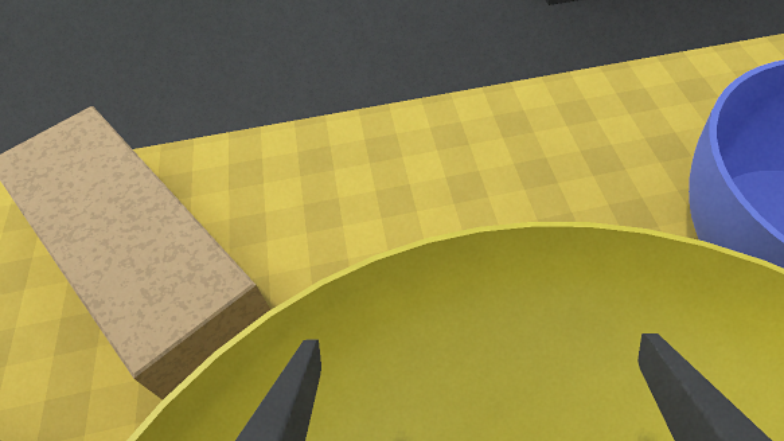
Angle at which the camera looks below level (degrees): 55
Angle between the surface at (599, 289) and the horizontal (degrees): 61
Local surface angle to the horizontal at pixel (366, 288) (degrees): 77
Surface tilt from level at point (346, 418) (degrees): 46
